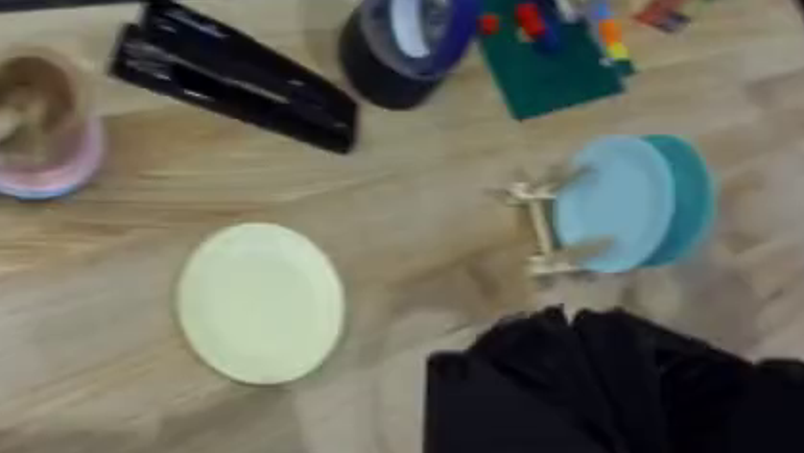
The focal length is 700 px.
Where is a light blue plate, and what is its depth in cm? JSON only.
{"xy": [616, 204], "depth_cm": 57.4}
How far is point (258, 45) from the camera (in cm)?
49.8
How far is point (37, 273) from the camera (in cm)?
42.9
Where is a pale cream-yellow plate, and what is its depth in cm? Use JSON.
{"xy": [258, 290], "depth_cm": 48.5}
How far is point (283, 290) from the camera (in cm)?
49.4
